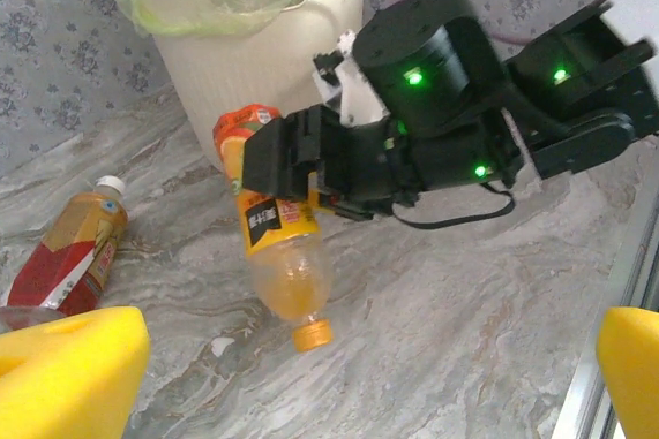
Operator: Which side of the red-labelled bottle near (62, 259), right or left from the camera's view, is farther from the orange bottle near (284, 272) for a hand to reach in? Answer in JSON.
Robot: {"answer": "left"}
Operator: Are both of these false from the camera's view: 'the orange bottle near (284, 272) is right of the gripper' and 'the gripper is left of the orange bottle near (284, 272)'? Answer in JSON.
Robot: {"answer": "yes"}
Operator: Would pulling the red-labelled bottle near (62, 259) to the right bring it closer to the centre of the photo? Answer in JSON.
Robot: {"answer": "yes"}
